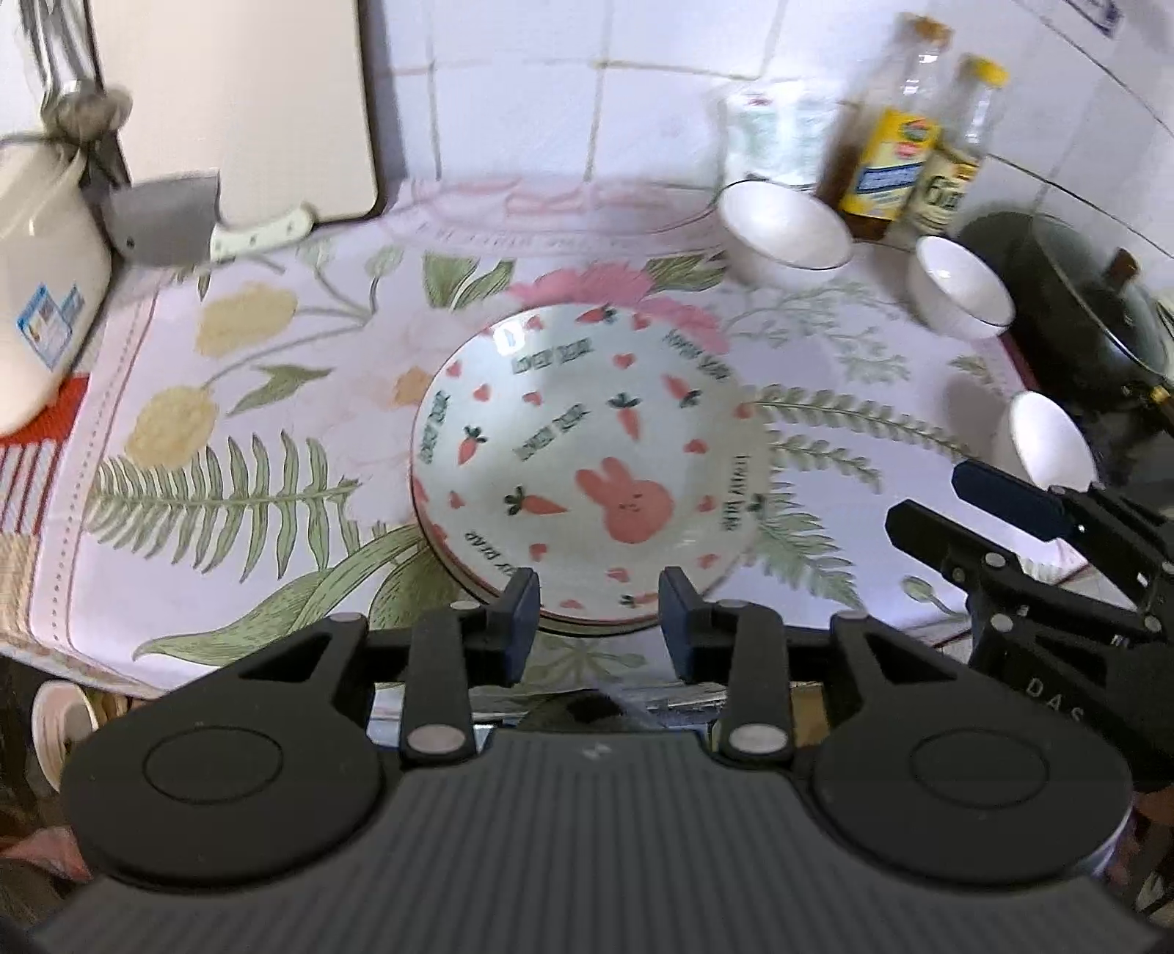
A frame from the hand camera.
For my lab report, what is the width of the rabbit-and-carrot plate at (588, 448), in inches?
roughly 7.7 inches
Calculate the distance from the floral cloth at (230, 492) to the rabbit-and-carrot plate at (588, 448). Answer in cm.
I get 24.4 centimeters.
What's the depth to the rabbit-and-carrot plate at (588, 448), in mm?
About 326 millimeters from the camera.
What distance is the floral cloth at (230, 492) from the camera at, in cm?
It's roughly 31.3 centimeters from the lens.
